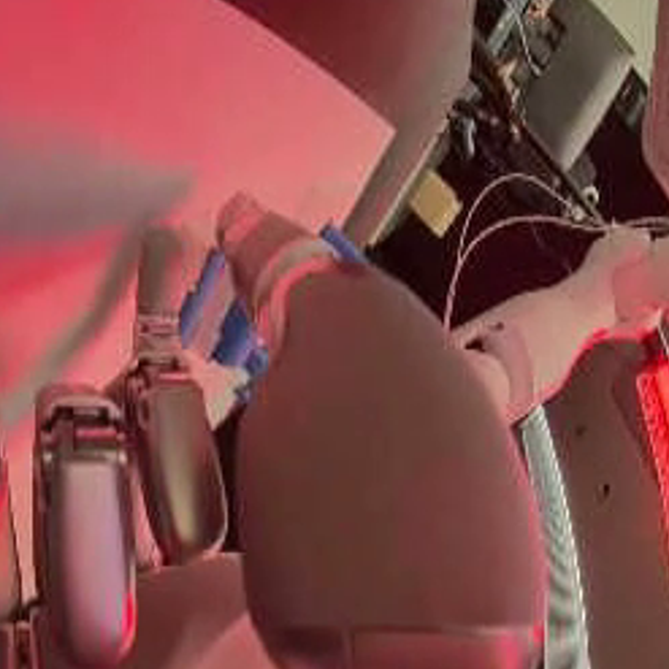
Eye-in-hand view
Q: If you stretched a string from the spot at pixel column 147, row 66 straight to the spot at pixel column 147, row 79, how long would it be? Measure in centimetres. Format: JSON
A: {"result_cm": 0.3}
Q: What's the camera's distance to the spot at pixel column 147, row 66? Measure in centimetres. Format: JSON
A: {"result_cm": 7.2}
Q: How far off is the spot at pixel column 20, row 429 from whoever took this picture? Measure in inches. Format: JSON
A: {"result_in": 3.8}
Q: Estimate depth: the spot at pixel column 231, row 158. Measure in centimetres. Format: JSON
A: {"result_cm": 13.0}
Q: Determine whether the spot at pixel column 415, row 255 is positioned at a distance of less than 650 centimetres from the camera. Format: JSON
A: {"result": true}
